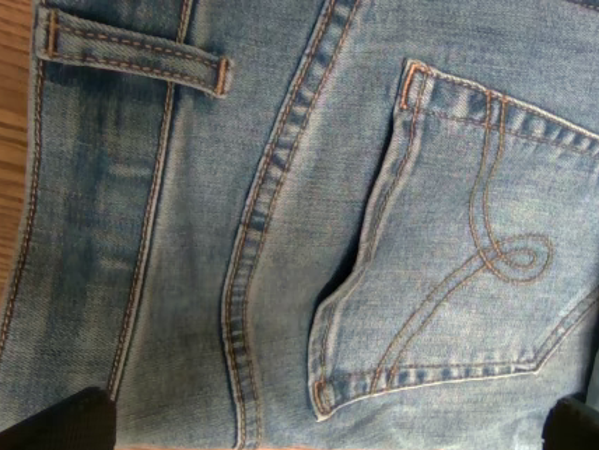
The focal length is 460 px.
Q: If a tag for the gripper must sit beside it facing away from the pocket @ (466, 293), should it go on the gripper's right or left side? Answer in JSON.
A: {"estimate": "left"}
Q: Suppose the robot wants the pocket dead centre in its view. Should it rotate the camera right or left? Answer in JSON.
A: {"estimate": "right"}
